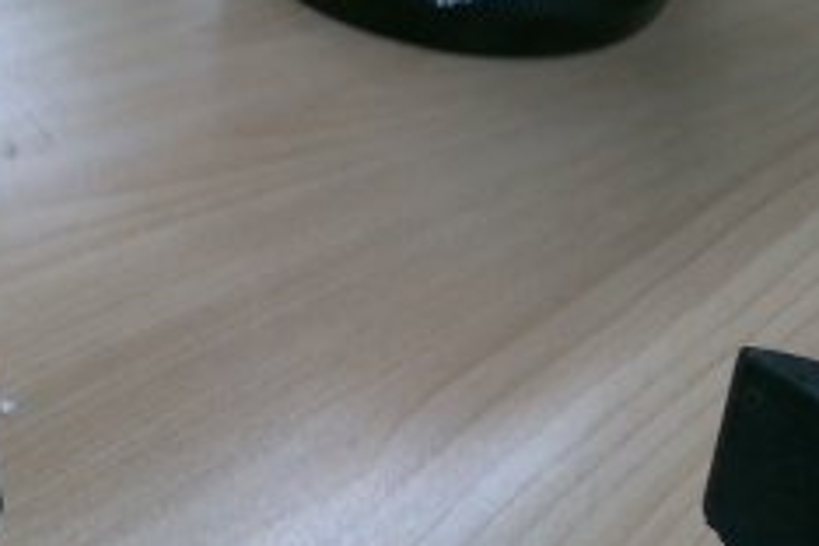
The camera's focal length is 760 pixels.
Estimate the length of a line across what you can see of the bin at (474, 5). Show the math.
Actual span ≈ 13.0 cm
Opposite edges: (316, 10), (659, 10)
Span in pixels = 659 - 316 = 343 px
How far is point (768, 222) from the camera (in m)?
0.23
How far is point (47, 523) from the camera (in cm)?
15.5
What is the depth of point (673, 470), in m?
0.18
